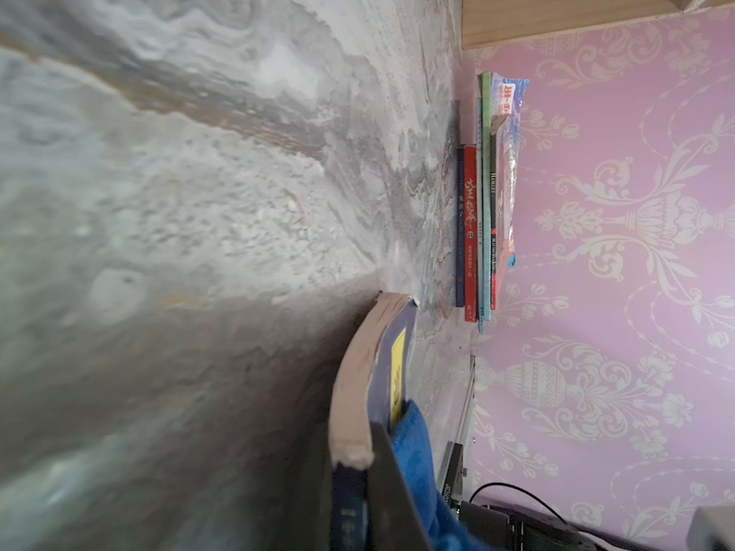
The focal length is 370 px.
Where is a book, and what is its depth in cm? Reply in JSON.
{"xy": [470, 160], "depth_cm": 42.0}
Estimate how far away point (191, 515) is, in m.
0.088
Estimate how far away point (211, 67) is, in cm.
8.9
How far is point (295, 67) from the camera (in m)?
0.122
